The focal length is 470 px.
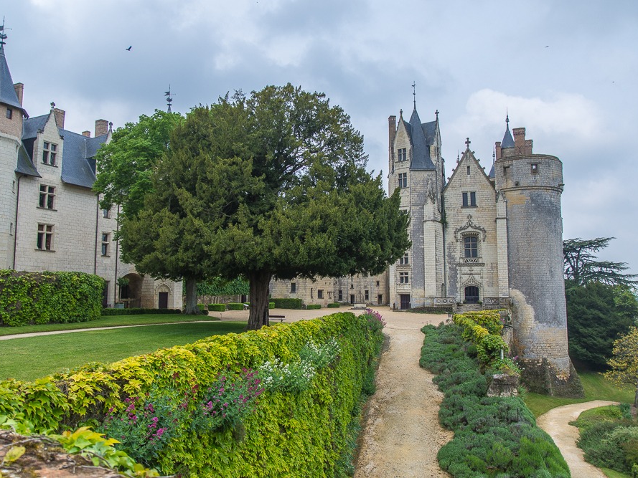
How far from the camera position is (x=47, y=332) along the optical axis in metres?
15.4

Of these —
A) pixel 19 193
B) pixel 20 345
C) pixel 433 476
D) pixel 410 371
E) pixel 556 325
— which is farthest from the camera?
pixel 556 325

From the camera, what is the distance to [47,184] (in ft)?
90.2

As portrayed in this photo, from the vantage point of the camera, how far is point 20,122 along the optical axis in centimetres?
2441

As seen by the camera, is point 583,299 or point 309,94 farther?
point 583,299

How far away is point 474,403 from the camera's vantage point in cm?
1175

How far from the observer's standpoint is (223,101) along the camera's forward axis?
18.4 meters

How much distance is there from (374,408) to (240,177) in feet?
28.0

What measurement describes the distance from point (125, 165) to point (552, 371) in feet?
97.3

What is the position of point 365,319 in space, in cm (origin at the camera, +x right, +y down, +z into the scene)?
(173, 300, 1736)

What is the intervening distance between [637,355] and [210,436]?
1206 inches

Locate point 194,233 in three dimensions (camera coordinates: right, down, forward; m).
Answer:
(-4.04, -0.19, 15.20)

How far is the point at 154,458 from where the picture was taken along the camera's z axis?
395cm

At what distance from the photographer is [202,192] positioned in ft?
51.6

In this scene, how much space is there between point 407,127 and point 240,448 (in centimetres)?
3694

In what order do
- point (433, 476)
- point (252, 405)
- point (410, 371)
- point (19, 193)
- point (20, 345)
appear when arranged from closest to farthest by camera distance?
point (252, 405) < point (433, 476) < point (20, 345) < point (410, 371) < point (19, 193)

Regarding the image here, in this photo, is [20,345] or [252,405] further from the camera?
[20,345]

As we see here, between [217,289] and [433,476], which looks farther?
[217,289]

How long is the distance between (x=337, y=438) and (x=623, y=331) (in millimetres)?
38509

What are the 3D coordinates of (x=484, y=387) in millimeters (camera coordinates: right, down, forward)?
(4445, 4000, 12649)

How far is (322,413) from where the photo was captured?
860 cm

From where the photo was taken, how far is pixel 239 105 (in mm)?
17755

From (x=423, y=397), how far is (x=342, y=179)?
8.41 m
